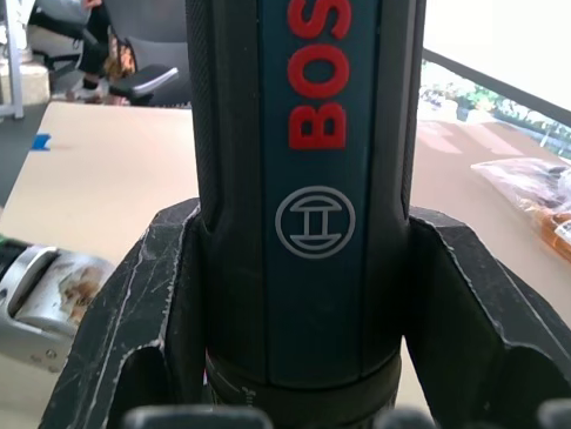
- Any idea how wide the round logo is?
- 1.2 centimeters
